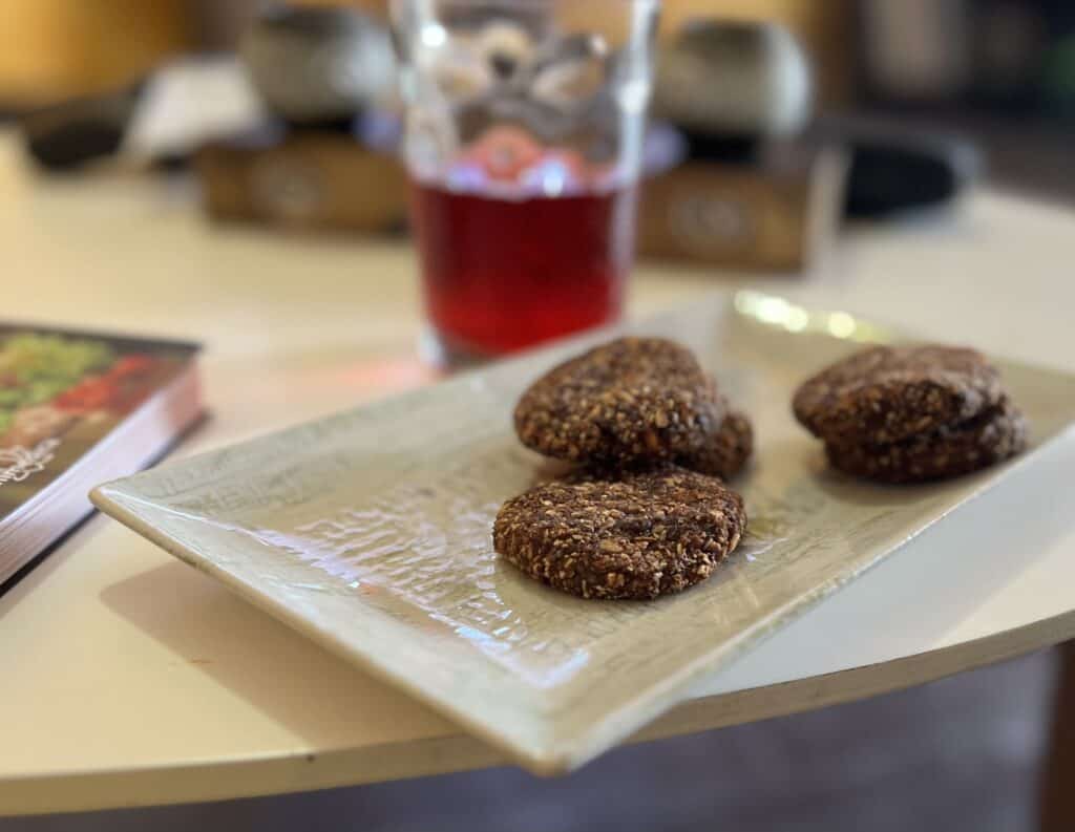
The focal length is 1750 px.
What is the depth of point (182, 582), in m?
0.438
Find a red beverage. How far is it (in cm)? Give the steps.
Location: (521, 265)
Endpoints: (423, 274), (632, 255)
Span in the image = sqrt((632 - 423)^2 + (274 - 255)^2) = 210 px
Actual span: about 7.2 cm
Distance from the camera = focal length * actual span / span in the image = 1750 * 7.2 / 210 = 60.0 cm
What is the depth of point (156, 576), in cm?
44.3
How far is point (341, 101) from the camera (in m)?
0.741
